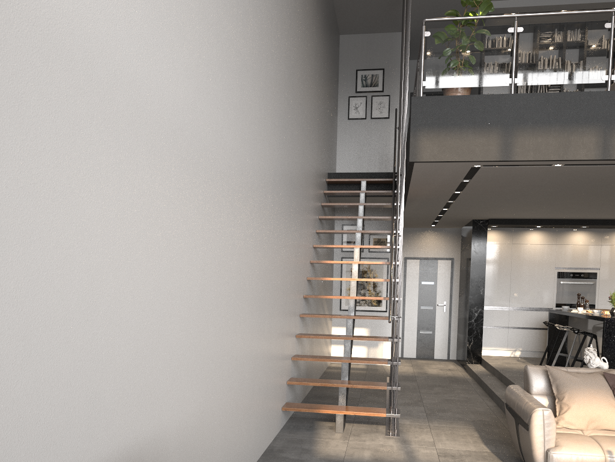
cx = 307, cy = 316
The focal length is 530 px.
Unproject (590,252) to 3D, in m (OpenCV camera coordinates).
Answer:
(4.94, -1.11, 9.18)

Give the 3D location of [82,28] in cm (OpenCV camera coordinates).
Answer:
(-74, -95, 174)

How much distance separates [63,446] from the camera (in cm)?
171

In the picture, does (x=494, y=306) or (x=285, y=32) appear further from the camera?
(x=494, y=306)

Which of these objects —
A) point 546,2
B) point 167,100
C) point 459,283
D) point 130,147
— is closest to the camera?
point 130,147

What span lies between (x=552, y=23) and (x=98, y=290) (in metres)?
4.89

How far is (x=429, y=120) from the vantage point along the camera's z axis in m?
4.93

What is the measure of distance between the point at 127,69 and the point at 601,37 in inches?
180

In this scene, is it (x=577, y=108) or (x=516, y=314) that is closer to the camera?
(x=577, y=108)

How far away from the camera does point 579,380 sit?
13.8ft

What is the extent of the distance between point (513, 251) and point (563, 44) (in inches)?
195

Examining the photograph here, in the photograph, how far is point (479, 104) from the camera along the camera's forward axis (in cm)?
485

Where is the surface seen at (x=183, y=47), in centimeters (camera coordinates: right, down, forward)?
(-61, -131, 257)

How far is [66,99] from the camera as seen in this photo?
1666mm

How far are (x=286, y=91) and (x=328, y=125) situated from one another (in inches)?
133

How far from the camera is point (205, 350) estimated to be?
3.02 m

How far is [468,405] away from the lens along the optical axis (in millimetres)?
6564

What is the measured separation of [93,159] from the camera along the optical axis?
1.83 meters

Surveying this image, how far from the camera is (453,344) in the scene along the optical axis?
10678 millimetres

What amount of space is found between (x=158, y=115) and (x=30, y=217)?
3.31ft

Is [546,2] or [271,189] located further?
[546,2]

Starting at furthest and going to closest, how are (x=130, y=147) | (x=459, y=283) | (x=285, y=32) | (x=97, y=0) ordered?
(x=459, y=283) > (x=285, y=32) > (x=130, y=147) > (x=97, y=0)

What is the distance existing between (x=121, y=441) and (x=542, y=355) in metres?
8.85
